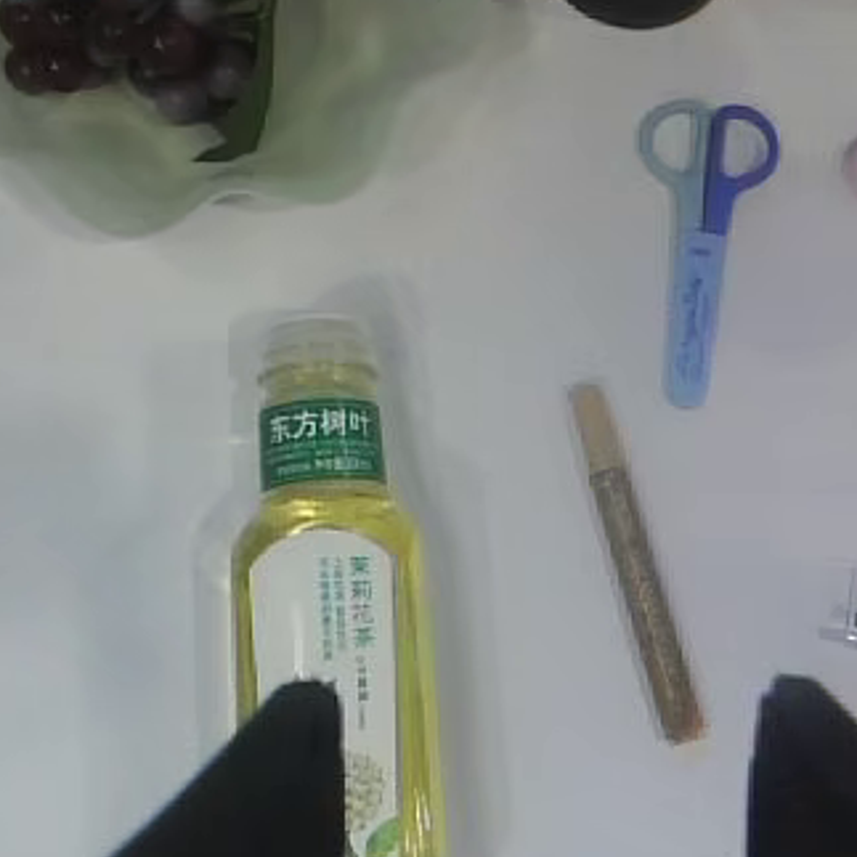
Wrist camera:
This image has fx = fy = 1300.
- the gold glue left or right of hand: Right.
